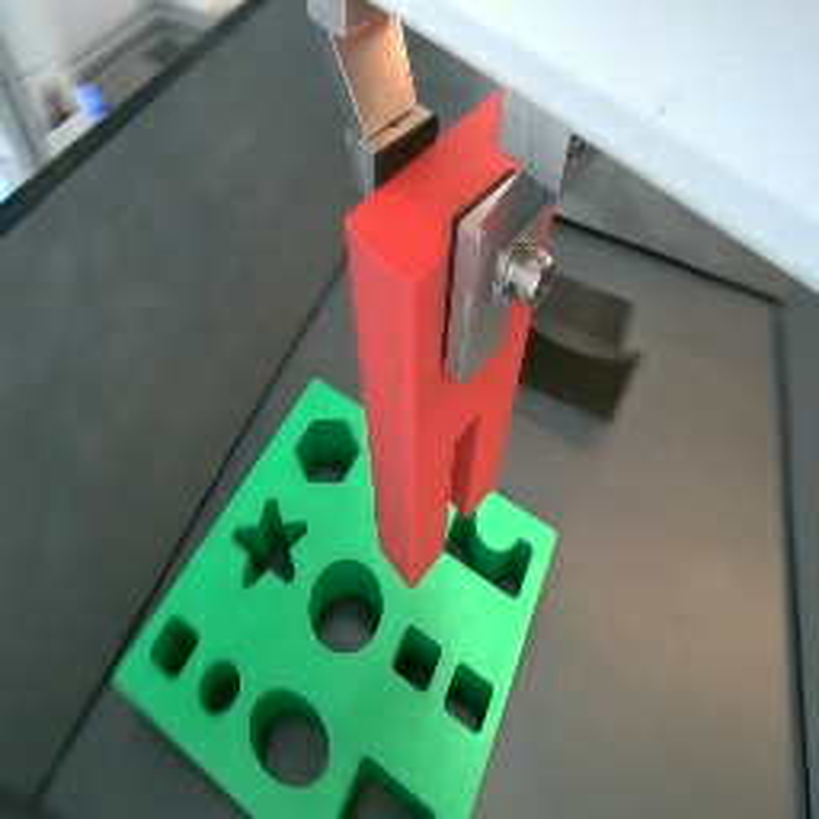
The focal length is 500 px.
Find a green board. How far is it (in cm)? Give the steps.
Pixel: (289, 660)
Endpoints: (202, 543), (495, 732)
Apparent size = √((495 - 202)² + (732 - 543)²) = 349 px
Real size ≈ 23.0 cm
Depth = focal length × real size / apparent size = 500 × 23.0 / 349 = 33.0 cm
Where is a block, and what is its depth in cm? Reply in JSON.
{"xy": [436, 439], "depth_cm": 16.6}
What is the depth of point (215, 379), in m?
0.46
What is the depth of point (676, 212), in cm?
61.8
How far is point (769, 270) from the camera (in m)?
0.60
